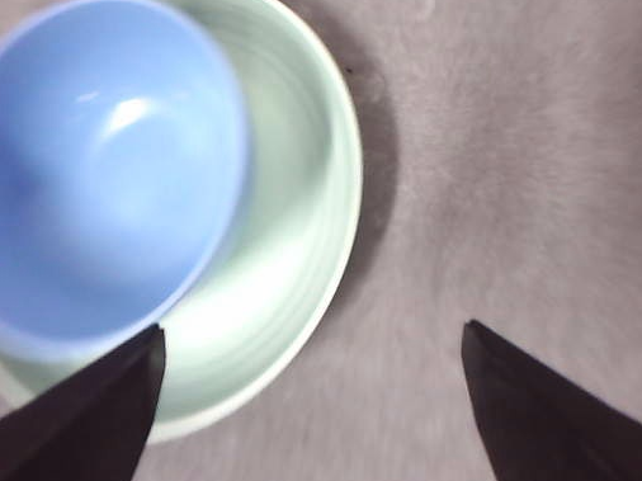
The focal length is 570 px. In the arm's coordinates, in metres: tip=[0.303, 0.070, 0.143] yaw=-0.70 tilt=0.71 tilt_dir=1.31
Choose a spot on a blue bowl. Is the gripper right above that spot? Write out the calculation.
Blue bowl: pixel (90, 170)
Spot straight below the gripper: (411, 348)
Offset right in the image ≈ -0.153 m
Offset up in the image ≈ 0.083 m
Image right, in the arm's axes = (cos(yaw), sin(yaw)) = (cos(-0.70), sin(-0.70)) = (0.765, -0.644)
Image up, in the arm's axes = (-sin(yaw), cos(yaw)) = (0.644, 0.765)
Move = offset right · image right + offset up · image up = -0.153 · (0.765, -0.644) + 0.083 · (0.644, 0.765) = (-0.064, 0.162) m
Goal = tip + move = (0.303, 0.070) + (-0.064, 0.162) = (0.239, 0.232) m
Length of the move = √((-0.064)² + 0.162²) = 0.174 m
Lined up (within 0.02 m)? 0.174 ≥ 0.02, so no
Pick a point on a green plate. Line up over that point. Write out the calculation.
Green plate: pixel (254, 310)
Spot straight below the gripper: (411, 348)
Offset right in the image ≈ -0.067 m
Offset up in the image ≈ 0.016 m
Image right, in the arm's axes = (cos(yaw), sin(yaw)) = (cos(-0.70), sin(-0.70)) = (0.765, -0.644)
Image up, in the arm's axes = (-sin(yaw), cos(yaw)) = (0.644, 0.765)
Move = offset right · image right + offset up · image up = -0.067 · (0.765, -0.644) + 0.016 · (0.644, 0.765) = (-0.041, 0.055) m
Goal = tip + move = (0.303, 0.070) + (-0.041, 0.055) = (0.262, 0.125) m
Length of the move = √((-0.041)² + 0.055²) = 0.069 m
Lined up before moving (within 0.02 m)? 0.069 ≥ 0.02, so no
